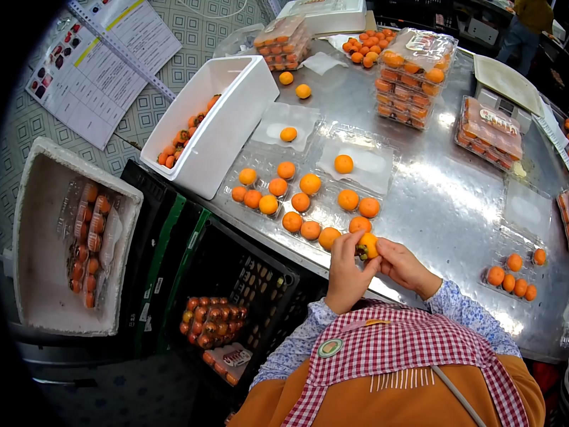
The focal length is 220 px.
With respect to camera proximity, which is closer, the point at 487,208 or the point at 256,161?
the point at 487,208

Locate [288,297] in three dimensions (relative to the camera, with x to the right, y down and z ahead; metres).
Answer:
(0.006, 0.186, 0.460)

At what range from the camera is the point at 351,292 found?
337 mm

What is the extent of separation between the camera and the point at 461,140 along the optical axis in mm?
445

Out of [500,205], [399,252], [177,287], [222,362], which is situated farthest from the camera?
[177,287]

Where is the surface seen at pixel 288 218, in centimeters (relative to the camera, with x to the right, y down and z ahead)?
(1.0, 1.3, 54.0)

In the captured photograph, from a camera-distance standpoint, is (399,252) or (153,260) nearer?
(399,252)

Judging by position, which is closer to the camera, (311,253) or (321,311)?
(321,311)

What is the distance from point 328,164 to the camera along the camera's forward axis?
0.569 metres

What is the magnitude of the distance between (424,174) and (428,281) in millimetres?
325

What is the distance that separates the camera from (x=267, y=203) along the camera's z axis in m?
0.576

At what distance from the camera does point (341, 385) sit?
6.97 inches

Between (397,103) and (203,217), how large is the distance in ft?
2.150

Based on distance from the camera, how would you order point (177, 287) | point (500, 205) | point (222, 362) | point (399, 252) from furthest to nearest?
point (177, 287), point (222, 362), point (500, 205), point (399, 252)

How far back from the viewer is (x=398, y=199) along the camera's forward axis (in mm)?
501

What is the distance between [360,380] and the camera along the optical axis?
0.569ft

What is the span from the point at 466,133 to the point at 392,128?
234mm

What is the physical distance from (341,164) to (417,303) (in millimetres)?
400

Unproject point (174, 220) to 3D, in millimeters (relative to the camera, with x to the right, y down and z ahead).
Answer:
(-310, 17, 552)

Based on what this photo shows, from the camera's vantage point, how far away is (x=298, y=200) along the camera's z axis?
54.3 centimetres

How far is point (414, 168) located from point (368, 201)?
185mm

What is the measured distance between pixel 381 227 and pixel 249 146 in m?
0.482

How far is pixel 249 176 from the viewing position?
0.620 m
